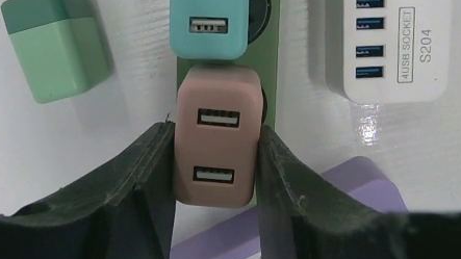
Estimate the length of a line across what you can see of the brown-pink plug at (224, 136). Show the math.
Real span ≈ 2.5 cm
Endpoints: (175, 132), (258, 139)
Span in pixels = sqrt((258 - 175)^2 + (139 - 132)^2) = 83 px
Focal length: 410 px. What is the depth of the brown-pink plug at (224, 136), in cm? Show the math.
Depth = focal length * real span / span in pixels = 410 * 2.5 / 83 = 12.3 cm
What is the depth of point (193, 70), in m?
0.133
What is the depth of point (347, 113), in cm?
21.5
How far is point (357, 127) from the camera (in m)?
0.216
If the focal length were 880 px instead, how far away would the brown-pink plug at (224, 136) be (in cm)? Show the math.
Depth = focal length * real span / span in pixels = 880 * 2.5 / 83 = 26.5 cm
